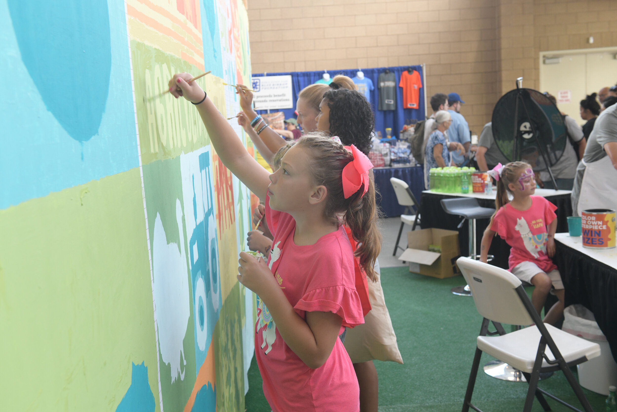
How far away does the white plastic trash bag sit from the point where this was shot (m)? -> 4.03 meters
